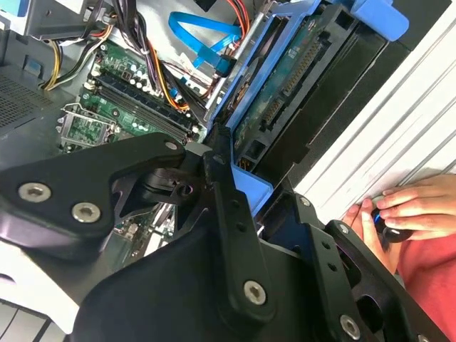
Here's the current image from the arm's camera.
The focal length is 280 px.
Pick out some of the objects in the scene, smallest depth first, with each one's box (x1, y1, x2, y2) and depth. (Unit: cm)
- bundled power cable: [201, 0, 250, 99]; 25.9 cm
- bundled power cable: [41, 41, 63, 90]; 33.0 cm
- bundled power cable: [43, 26, 113, 90]; 35.2 cm
- green motherboard: [56, 42, 205, 271]; 37.9 cm

